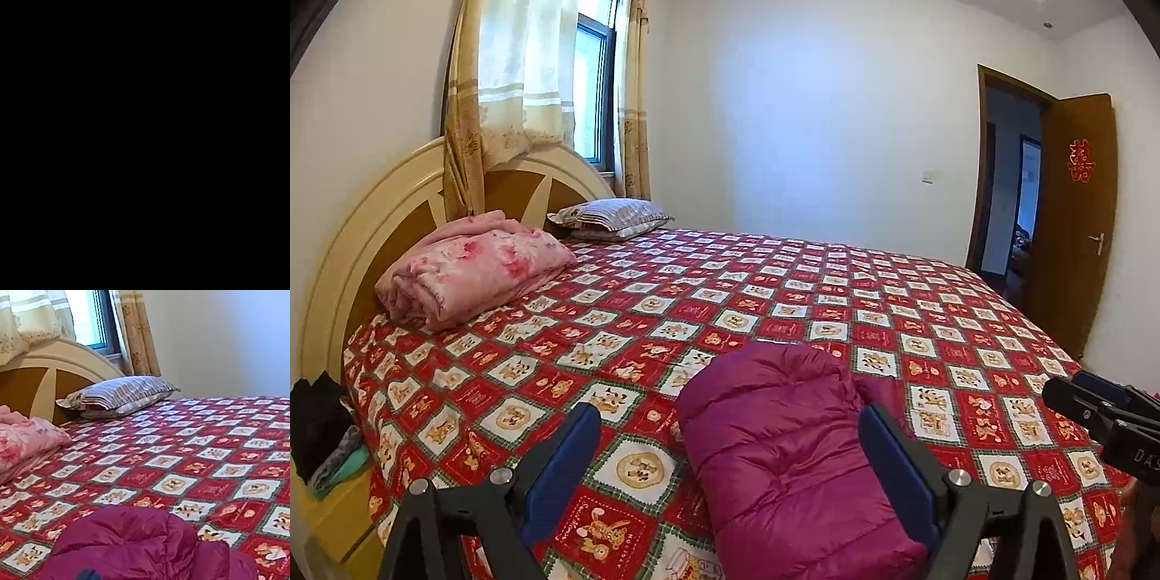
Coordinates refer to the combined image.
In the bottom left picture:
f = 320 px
Who is nearer to the camera, the surface at (46, 481) or the surface at (210, 462)?
=> The surface at (210, 462)
Give me the depth of the surface at (273, 349). I need it in cm. Roughly is fine.
=> 189 cm
Estimate the distance between the camera and the surface at (152, 493). I need it in cm. Roughly is fine.
=> 62 cm
What distance separates the surface at (241, 538) from the camera, in cm? Roughly is fine.
=> 42 cm
I want the one farther from the camera, the surface at (128, 422) or the surface at (227, 344).
=> The surface at (227, 344)
Quick check: how far is the surface at (241, 538) from the surface at (46, 481), in cm? Roughly is fine.
=> 57 cm
What's the length of the vector from the surface at (273, 349) to the surface at (152, 493), in cm? Roughly is fine.
=> 164 cm
